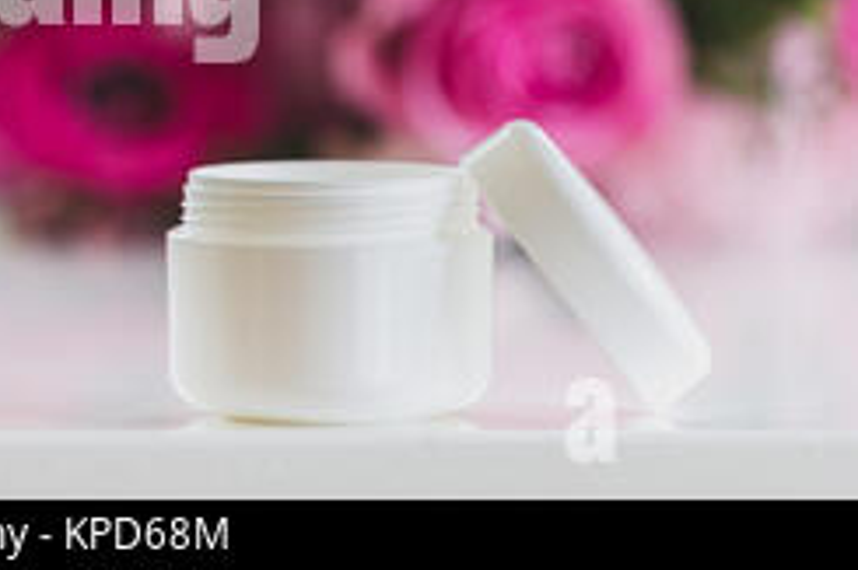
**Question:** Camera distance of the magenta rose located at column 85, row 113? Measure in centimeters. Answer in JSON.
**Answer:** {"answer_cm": 89.8}

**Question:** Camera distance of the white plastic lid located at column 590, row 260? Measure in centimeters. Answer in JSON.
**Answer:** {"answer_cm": 66.7}

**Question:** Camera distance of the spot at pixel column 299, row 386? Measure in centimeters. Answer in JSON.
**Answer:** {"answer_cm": 65.9}

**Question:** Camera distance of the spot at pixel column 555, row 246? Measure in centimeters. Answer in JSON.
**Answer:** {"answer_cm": 66.8}

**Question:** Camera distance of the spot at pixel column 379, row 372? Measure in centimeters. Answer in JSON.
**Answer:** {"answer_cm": 65.9}

